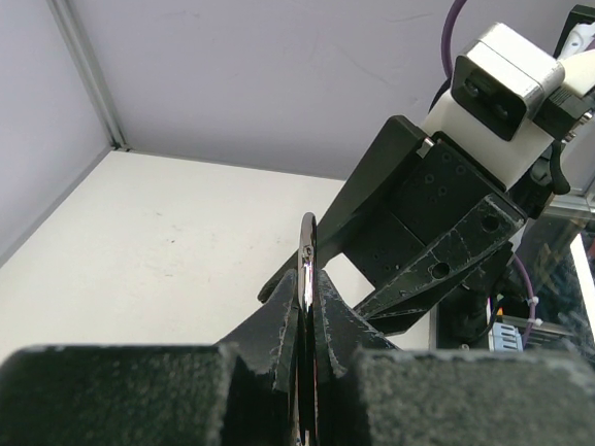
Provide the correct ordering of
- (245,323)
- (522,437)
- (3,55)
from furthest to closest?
(3,55)
(245,323)
(522,437)

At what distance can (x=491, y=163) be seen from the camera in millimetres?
206

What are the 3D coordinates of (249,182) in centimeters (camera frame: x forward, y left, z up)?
(81.6, 9.6, 8.1)

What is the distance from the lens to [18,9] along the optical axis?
690 mm

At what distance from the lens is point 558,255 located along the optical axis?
675 mm

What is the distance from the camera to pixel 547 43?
23.08 inches

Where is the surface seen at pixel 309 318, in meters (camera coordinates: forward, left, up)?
(0.100, -0.003, -0.024)

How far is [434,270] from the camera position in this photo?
0.667 ft

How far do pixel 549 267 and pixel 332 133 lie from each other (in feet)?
1.506

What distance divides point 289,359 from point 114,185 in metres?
0.847

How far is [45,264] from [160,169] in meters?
0.283

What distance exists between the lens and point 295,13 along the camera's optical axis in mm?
661

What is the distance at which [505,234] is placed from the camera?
0.622 ft

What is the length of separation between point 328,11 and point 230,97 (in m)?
0.260

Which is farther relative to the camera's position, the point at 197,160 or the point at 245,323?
the point at 197,160

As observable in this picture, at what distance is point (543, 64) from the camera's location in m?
0.169

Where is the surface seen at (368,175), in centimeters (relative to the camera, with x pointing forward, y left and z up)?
(22.1, -3.9, 2.6)

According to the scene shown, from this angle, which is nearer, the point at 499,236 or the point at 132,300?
the point at 499,236

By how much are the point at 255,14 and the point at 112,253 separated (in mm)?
471

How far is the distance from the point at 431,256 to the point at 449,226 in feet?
0.086

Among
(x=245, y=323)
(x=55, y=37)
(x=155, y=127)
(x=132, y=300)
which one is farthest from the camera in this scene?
(x=155, y=127)

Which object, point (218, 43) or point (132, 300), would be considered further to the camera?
point (218, 43)

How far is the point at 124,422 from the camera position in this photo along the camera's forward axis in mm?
31
